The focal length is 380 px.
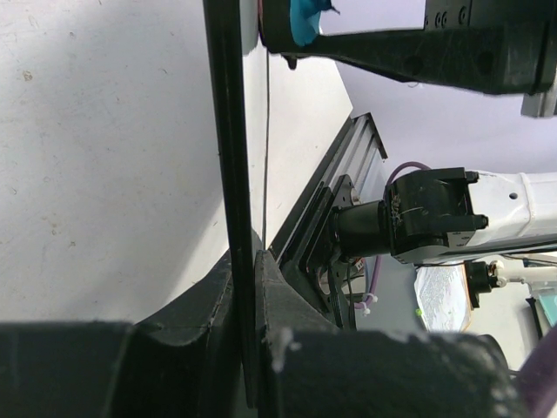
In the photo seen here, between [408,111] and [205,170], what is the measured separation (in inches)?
18.76

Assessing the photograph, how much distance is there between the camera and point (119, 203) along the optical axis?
21.9 cm

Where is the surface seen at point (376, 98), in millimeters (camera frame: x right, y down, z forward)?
(168, -190, 657)

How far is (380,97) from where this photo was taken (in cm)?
65.4

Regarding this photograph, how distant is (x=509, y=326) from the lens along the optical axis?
95.63 inches

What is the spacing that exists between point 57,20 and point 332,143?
0.374 meters

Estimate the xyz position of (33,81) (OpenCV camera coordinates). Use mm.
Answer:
(-127, -66, 189)

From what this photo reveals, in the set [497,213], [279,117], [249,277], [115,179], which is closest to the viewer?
[249,277]

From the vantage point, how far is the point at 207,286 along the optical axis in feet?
0.338

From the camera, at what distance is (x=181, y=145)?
0.893ft

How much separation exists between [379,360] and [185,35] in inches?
12.62

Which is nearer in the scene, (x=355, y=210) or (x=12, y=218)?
(x=12, y=218)

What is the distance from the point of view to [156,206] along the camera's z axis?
0.794 ft

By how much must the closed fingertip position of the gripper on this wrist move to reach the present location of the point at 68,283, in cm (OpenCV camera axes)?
(-9.5, 1.9, 3.5)

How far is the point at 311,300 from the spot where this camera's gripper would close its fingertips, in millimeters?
244

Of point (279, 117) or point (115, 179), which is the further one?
point (279, 117)

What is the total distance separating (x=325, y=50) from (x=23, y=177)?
0.515 ft

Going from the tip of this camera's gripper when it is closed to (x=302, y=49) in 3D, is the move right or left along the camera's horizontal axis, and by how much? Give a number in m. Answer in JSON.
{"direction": "right", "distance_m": 0.022}

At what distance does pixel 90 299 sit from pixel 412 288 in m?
0.633

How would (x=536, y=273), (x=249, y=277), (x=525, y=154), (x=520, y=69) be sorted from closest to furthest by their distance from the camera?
(x=249, y=277) → (x=520, y=69) → (x=525, y=154) → (x=536, y=273)

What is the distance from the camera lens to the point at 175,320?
7.8 cm

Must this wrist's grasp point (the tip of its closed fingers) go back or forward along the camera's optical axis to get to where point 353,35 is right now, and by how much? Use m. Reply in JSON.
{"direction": "forward", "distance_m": 0.022}

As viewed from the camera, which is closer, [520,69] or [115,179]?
[520,69]

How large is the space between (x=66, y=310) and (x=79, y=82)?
0.418 feet

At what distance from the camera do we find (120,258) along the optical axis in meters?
0.212

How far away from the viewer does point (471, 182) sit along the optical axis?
14.29 inches

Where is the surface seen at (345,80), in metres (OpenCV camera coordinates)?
(0.112, -0.217, 0.644)
